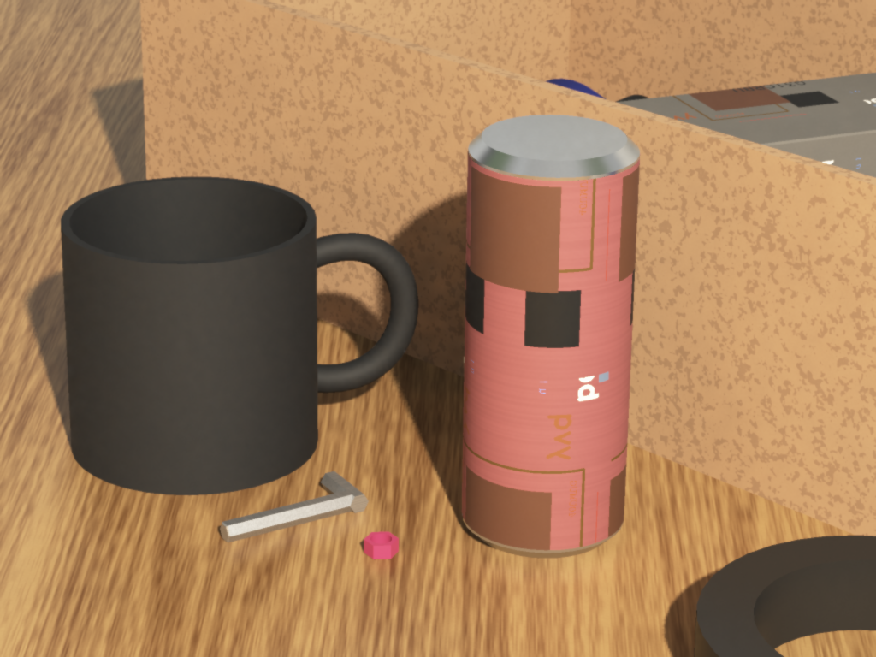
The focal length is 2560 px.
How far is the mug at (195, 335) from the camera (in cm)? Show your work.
Real size: about 12.2 cm
Endpoints: (66, 341), (416, 325)
Apparent size = sqrt((416 - 66)^2 + (341 - 325)^2) = 350 px
Distance from the camera = focal length * real size / apparent size = 2560 * 12.2 / 350 = 89.2 cm
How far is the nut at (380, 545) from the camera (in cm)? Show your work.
Real size: about 1.1 cm
Endpoints: (364, 545), (398, 545)
Apparent size = 398 - 364 = 34 px
Distance from the camera = focal length * real size / apparent size = 2560 * 1.1 / 34 = 82.8 cm
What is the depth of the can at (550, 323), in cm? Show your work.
Real size: about 14.0 cm
Endpoints: (546, 558), (554, 115)
Apparent size = sqrt((554 - 546)^2 + (558 - 115)^2) = 443 px
Distance from the camera = focal length * real size / apparent size = 2560 * 14.0 / 443 = 80.9 cm
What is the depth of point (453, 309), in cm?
94.6
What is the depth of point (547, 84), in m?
0.89
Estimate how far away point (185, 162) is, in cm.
103.7
